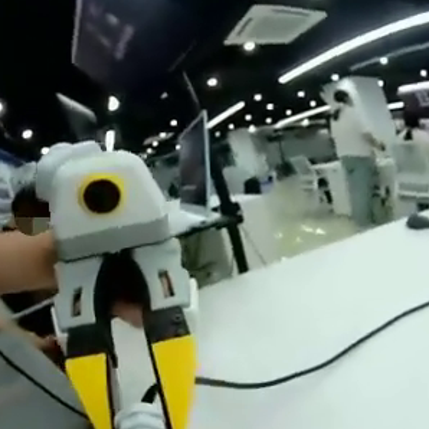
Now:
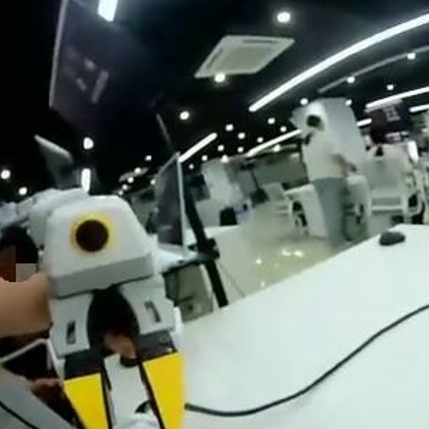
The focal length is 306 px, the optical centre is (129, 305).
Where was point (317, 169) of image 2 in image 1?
[345, 146]
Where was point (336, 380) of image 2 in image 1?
[353, 361]
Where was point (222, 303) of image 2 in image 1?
[242, 269]
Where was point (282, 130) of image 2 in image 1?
[312, 104]
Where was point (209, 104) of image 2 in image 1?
[238, 72]
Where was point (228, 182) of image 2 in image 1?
[254, 152]
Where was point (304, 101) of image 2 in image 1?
[335, 77]
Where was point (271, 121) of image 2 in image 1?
[300, 94]
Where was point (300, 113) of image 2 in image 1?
[330, 88]
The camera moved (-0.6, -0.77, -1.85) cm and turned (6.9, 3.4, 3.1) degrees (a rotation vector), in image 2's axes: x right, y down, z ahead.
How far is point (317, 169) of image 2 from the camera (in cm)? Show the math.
In image 1: (345, 146)
Lens distortion: too large to triangulate
Depth ≈ 284.6 cm
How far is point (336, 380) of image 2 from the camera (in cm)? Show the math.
In image 1: (353, 361)
Lens distortion: too large to triangulate
Depth ≈ 32.6 cm
